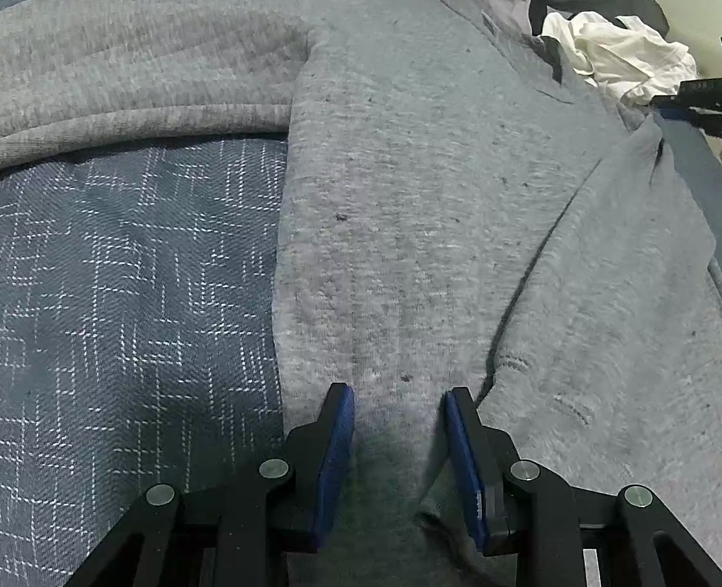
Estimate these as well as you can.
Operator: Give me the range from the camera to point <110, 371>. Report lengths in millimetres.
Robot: 89 millimetres
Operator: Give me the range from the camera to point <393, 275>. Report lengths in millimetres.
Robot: 126 millimetres
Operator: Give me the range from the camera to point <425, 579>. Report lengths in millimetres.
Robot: 92 millimetres
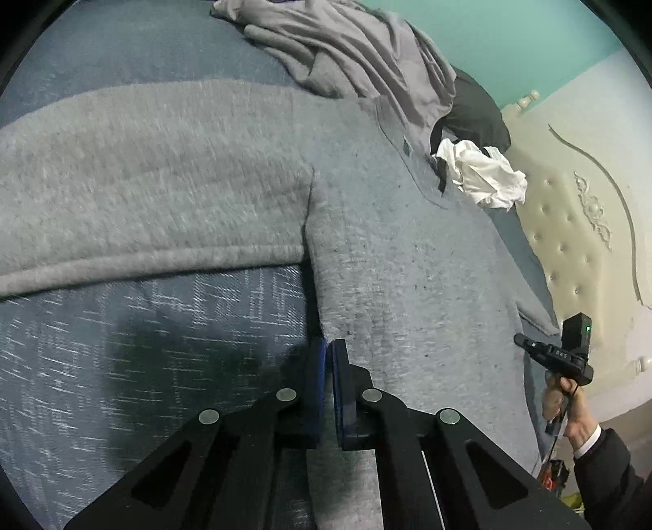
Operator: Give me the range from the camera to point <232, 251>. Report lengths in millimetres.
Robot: 124 millimetres
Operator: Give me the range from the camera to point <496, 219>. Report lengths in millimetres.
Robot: 635 millimetres
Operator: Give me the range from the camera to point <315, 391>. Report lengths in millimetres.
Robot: 81 millimetres
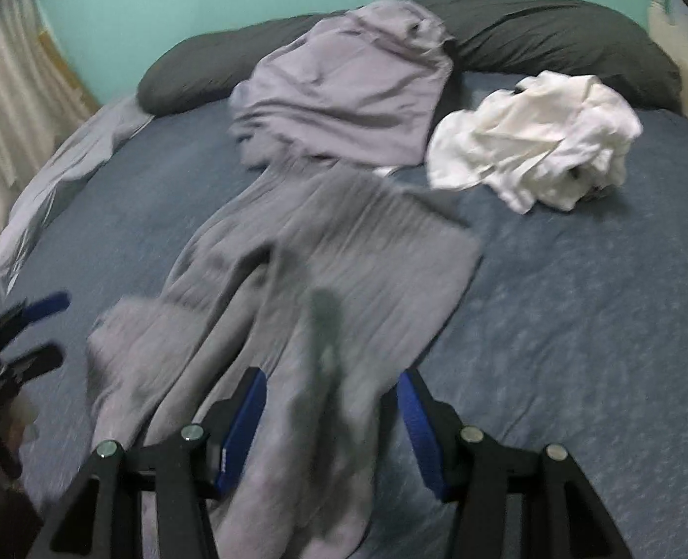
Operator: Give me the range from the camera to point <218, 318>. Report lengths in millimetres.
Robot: 177 millimetres
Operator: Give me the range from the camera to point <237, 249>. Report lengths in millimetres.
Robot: 287 millimetres
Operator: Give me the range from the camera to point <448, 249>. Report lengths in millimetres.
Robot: 258 millimetres
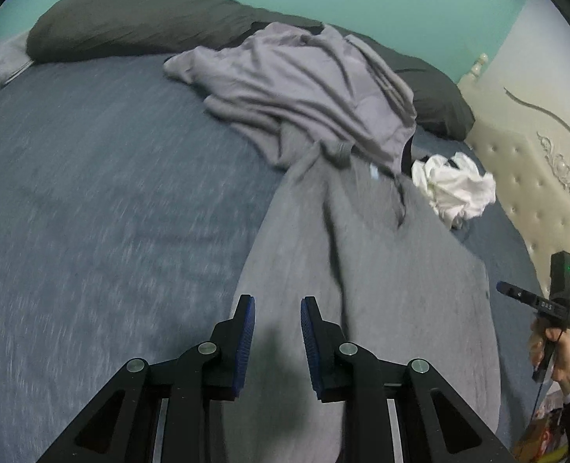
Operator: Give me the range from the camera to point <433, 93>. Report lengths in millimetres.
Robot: 716 millimetres
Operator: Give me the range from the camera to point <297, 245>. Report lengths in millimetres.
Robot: 263 millimetres
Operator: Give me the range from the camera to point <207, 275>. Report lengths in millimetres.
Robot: 224 millimetres
